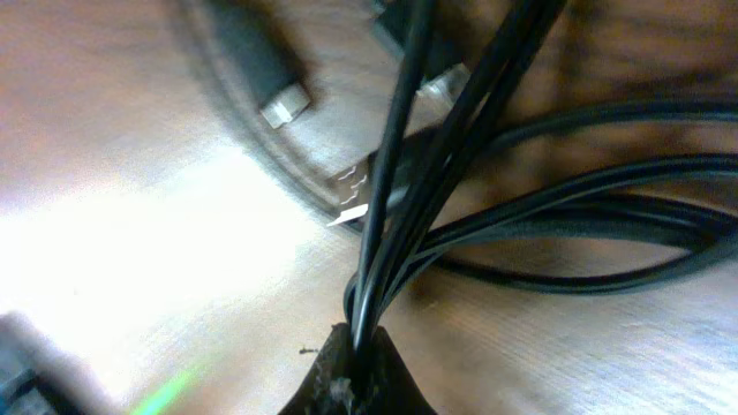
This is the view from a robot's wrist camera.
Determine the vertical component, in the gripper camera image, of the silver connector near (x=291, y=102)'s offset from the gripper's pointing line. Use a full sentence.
According to the wrist camera, the silver connector near (x=291, y=102) sits relative to the claw's center line at 2.2 inches up.
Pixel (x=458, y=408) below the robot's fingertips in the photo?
Yes.
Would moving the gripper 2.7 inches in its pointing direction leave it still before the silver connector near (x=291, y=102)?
No
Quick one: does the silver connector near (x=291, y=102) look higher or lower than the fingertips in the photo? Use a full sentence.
In the photo, the silver connector near (x=291, y=102) appears higher than the fingertips.
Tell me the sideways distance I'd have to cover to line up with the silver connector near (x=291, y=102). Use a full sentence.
Taken left-right from the claw, the silver connector near (x=291, y=102) is located 0.8 inches left.
